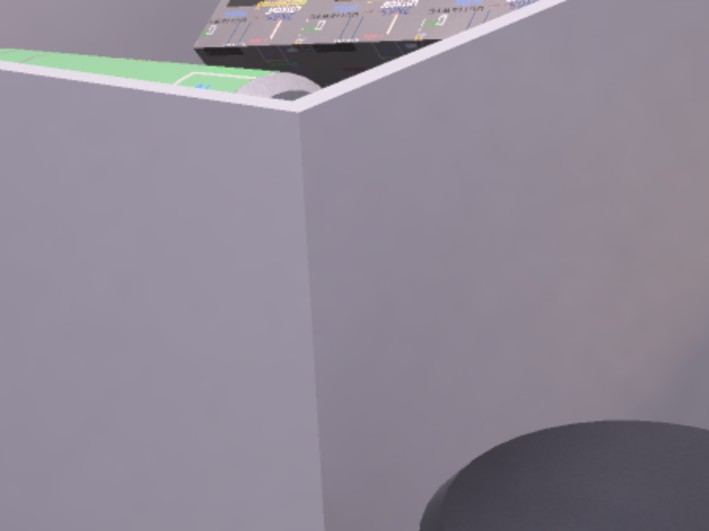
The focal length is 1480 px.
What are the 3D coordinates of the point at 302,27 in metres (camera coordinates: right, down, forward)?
(-0.019, -0.088, 0.547)

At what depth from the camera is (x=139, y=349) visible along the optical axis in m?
0.314

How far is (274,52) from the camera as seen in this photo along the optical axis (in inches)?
21.75

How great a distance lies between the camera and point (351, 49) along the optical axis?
53.2 centimetres

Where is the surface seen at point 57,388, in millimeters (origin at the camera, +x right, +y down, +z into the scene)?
(-67, 28, 334)

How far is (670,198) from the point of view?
1.397 ft

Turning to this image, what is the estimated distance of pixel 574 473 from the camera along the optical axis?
0.861 feet

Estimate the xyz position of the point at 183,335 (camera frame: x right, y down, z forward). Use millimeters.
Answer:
(-35, 14, 305)

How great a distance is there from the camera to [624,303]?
0.411 m

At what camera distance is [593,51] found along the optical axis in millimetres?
367

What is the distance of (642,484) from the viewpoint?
258mm

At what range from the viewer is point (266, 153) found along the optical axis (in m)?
0.276
